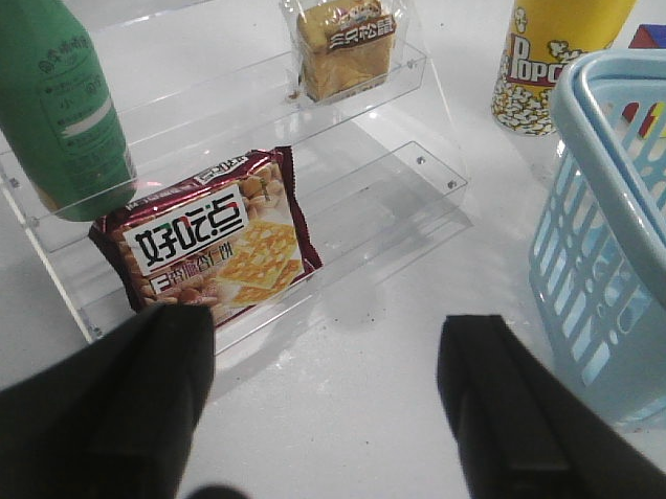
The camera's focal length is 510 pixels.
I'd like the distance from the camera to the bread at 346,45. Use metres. 0.40 m, roughly.
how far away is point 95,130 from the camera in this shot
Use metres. About 0.31 m.
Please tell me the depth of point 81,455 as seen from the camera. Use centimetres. I'd say 7 cm.
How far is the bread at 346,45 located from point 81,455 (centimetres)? Approximately 38 cm.
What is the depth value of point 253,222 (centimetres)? Point 253,222 sits about 37 cm away.
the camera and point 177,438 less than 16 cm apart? yes
